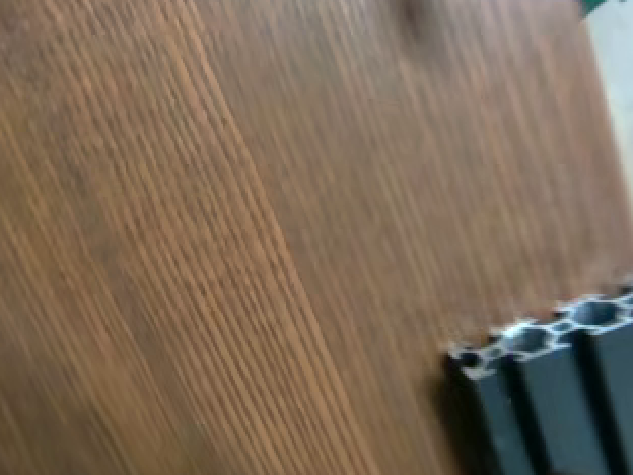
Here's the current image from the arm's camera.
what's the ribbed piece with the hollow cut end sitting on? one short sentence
It's on the wood-grain surface.
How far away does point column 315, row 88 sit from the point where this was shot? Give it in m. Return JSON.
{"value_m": 0.181}
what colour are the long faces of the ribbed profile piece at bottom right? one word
Black
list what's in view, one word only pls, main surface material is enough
Wood
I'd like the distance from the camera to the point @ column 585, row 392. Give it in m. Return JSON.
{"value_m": 0.187}
